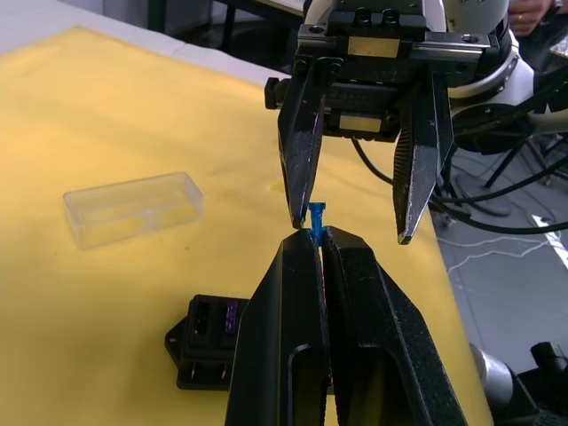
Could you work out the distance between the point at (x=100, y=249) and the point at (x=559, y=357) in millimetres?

511 millimeters

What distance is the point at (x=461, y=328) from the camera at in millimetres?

274 millimeters

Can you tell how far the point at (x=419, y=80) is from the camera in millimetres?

131 millimeters

